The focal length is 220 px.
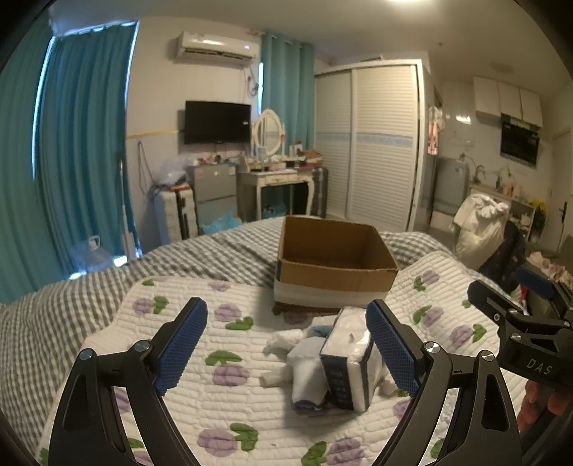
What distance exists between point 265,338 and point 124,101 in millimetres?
2214

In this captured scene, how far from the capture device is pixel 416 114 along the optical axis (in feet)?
5.41

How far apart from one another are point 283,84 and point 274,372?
278.8 cm

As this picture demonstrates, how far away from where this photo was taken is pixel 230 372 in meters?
0.26

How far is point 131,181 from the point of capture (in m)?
1.59

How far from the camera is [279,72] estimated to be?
81.80 inches

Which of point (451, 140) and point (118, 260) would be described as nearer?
point (118, 260)

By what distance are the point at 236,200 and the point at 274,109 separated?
1.21 m

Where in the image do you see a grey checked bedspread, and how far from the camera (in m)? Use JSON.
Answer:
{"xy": [215, 254], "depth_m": 0.546}

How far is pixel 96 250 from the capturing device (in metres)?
1.14

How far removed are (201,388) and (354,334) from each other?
211 millimetres

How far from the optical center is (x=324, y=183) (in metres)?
2.59

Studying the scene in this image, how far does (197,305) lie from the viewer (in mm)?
100

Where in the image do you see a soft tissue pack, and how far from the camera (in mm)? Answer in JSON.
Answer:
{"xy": [349, 361], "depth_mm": 181}

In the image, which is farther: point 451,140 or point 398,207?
point 451,140

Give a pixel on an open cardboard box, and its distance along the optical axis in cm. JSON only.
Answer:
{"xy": [336, 250], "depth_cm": 54.0}

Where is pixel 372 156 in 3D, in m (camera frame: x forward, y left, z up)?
(2.206, -0.988, 0.939)

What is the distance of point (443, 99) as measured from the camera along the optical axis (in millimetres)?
2275

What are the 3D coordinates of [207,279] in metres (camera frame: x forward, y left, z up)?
(0.442, 0.161, -0.080)
